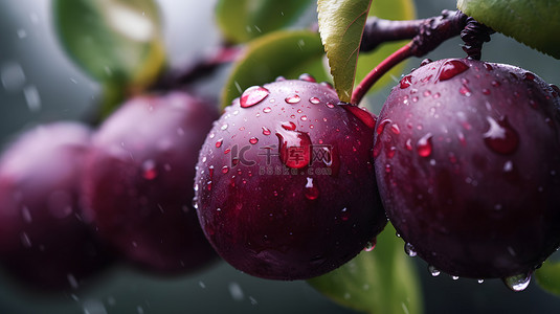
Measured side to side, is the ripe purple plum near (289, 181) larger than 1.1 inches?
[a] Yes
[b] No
a
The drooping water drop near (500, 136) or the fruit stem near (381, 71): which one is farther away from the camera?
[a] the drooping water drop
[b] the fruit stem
b
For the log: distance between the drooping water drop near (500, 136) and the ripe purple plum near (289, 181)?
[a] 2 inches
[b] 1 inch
a
